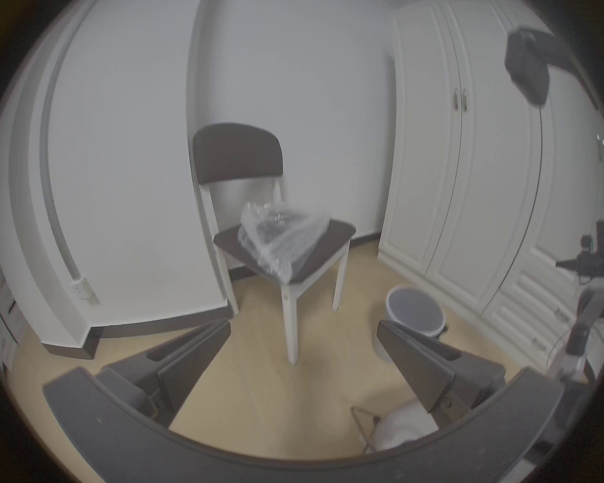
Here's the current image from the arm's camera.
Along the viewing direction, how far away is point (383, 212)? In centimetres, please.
Maybe 131.5 centimetres.
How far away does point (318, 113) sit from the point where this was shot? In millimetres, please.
About 753 millimetres from the camera.
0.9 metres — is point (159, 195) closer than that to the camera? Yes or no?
yes
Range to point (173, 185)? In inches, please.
About 16.0 inches from the camera.
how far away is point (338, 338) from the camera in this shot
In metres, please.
Close to 0.624 metres.
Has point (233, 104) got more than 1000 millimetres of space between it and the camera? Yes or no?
no
